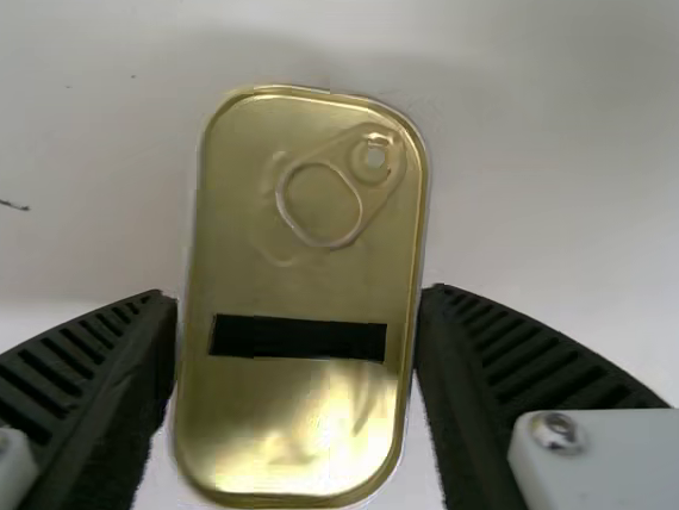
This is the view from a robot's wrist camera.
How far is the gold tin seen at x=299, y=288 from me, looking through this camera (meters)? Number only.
0.112

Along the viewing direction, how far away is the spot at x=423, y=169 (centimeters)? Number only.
11.7

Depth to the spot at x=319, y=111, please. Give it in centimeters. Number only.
11.6

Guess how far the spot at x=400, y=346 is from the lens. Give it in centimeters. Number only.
11.4

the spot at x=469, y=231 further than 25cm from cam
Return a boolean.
False

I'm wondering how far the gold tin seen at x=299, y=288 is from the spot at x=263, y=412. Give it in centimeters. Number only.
3.1

